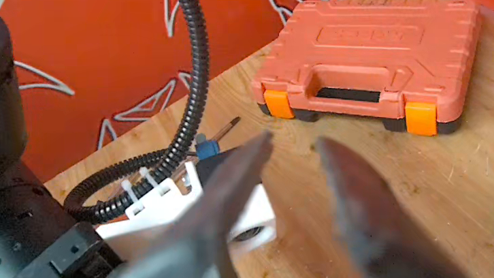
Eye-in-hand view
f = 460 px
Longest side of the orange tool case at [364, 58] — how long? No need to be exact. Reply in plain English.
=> The estimate for the length of the orange tool case at [364, 58] is 27 centimeters.
